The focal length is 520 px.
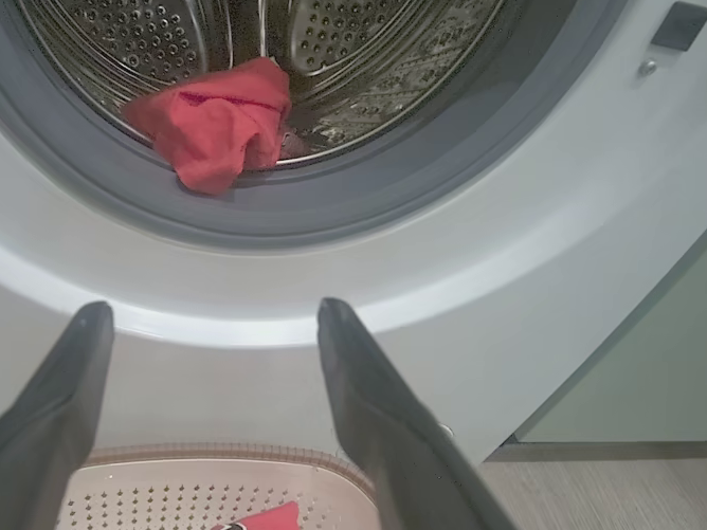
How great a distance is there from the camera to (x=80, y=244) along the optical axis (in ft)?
1.031

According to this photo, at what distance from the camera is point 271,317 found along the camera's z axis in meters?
0.393

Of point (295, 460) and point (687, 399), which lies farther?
point (687, 399)

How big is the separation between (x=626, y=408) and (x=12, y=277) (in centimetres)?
59.9

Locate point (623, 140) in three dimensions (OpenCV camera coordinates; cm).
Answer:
(16.0, -7.5, 35.7)

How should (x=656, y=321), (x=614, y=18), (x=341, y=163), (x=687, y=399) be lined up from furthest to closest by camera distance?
(x=687, y=399) > (x=656, y=321) > (x=341, y=163) > (x=614, y=18)

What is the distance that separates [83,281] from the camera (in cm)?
33.1

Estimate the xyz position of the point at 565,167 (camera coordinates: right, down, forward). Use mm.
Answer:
(129, -60, 362)

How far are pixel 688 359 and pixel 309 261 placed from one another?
0.394 meters

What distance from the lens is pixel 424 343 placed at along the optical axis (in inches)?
16.74

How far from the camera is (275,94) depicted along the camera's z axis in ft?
1.234

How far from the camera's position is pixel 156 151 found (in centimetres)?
36.2

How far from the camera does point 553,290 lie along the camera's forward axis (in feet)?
1.354

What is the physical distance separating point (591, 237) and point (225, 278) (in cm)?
24.4

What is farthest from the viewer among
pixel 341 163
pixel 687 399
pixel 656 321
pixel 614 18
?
pixel 687 399

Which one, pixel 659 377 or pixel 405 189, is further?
pixel 659 377

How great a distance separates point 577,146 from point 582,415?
1.133ft

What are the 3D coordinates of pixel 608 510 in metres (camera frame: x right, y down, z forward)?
(0.308, 0.302, 0.694)

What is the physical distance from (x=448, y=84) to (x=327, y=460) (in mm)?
298

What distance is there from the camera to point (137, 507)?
41.6 centimetres

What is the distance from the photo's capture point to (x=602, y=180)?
14.47 inches

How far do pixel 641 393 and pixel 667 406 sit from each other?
56mm
